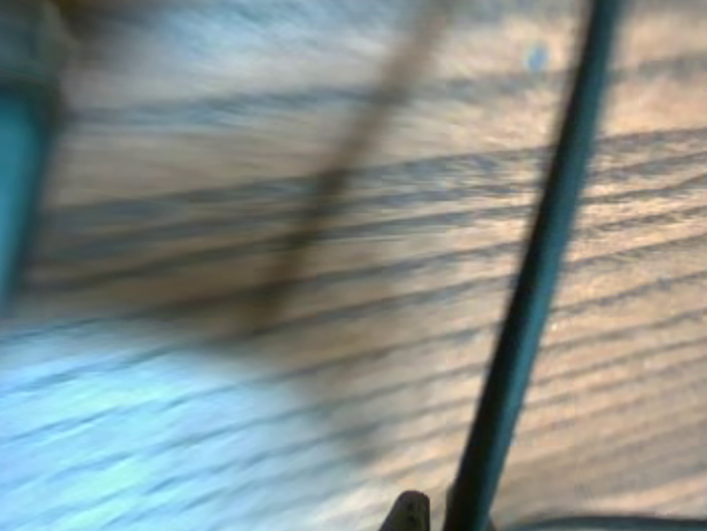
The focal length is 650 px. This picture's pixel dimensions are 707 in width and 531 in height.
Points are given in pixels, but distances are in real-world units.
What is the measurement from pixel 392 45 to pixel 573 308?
6.0 centimetres

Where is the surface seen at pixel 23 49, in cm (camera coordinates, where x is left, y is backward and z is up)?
(3.1, -6.7, 2.0)

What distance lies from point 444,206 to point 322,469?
50 millimetres

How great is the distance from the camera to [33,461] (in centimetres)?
9.0

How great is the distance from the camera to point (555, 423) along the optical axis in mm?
129

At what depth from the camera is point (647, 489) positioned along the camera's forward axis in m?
0.16

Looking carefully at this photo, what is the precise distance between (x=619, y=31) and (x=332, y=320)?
0.06 meters

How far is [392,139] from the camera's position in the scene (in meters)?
0.09

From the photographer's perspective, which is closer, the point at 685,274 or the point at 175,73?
the point at 175,73

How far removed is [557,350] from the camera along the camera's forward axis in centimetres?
11.8

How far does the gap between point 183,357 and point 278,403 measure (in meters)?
0.02

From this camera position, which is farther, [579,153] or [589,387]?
[589,387]

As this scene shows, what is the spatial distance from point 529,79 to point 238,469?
0.07m

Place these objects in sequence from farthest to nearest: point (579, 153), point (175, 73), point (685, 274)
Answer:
point (685, 274), point (579, 153), point (175, 73)

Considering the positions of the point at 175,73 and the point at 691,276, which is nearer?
the point at 175,73

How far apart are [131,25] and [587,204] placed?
2.73 inches

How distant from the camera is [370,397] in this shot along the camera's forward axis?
10.6 centimetres

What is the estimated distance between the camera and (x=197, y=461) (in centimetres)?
10.0

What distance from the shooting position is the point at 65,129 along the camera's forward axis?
0.07 m

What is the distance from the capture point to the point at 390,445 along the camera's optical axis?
0.375ft

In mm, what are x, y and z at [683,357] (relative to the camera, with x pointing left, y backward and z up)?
(-73, -135, -20)

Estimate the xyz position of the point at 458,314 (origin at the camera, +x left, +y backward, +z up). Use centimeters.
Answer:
(-1.7, -10.4, -0.8)

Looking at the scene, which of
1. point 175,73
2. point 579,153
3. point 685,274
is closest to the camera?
point 175,73
